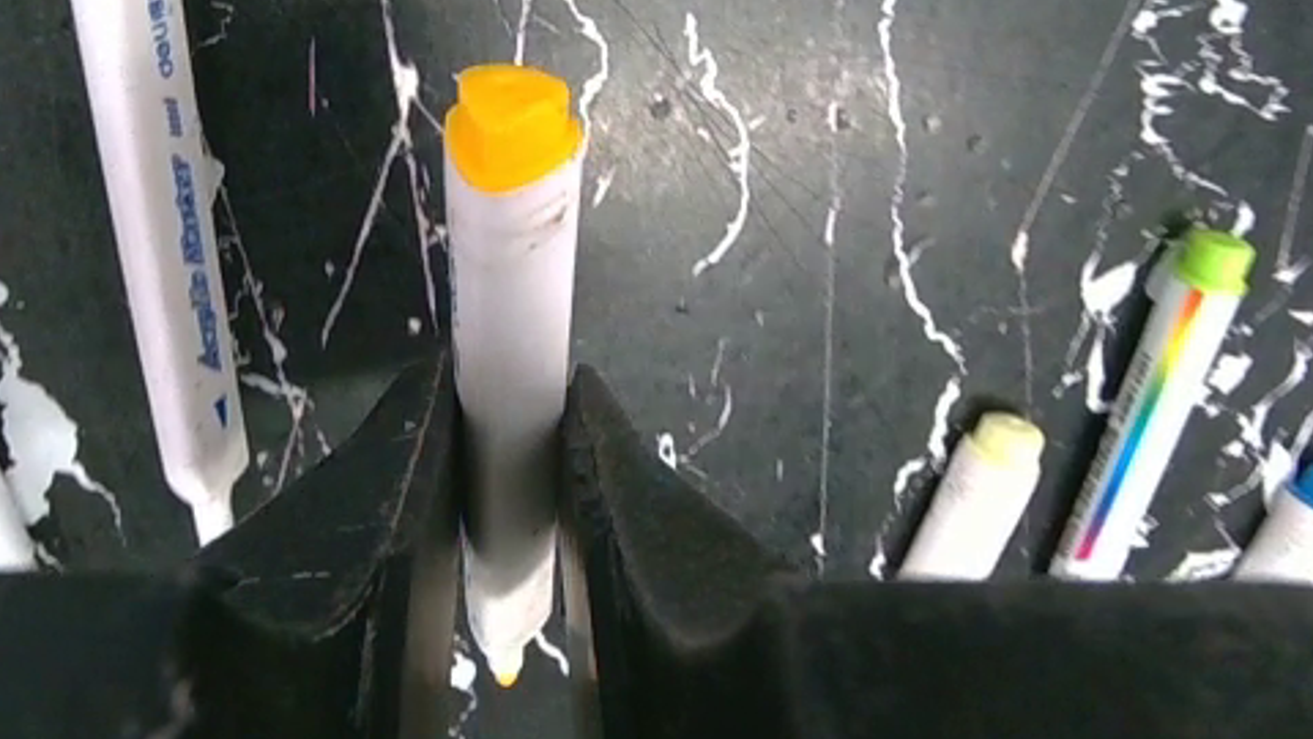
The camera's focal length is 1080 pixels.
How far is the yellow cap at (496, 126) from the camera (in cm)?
11.0
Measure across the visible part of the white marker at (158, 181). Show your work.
Real size ≈ 1.2 cm
Opposite edges: (108, 190), (202, 174)
Size in pixels = sqrt((202 - 108)^2 + (190 - 174)^2) = 95 px
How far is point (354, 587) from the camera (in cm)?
6.9
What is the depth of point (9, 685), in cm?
3.2
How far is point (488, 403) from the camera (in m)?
0.120
